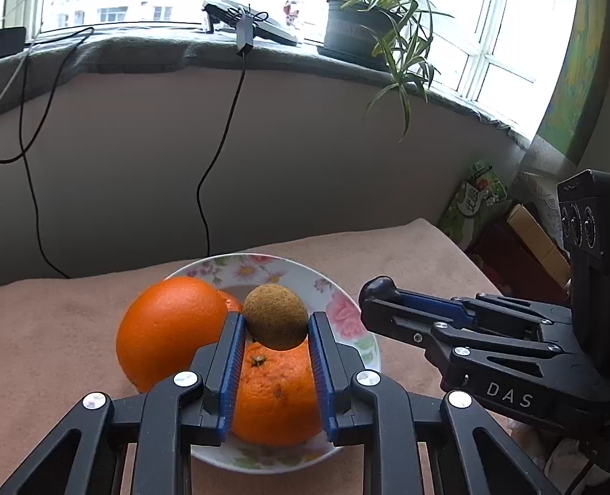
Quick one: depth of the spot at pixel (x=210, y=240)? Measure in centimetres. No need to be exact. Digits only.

46

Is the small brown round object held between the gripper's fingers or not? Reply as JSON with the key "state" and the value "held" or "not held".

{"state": "held"}

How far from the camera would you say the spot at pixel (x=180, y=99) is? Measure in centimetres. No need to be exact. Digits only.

30

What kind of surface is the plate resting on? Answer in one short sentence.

The plate is resting on a surface covered with a pinkish-beige cloth.

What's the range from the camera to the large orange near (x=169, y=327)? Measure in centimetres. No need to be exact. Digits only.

14

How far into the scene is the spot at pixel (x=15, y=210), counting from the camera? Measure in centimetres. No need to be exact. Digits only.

25

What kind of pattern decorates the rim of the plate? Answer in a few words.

Pink flowers with green leaves

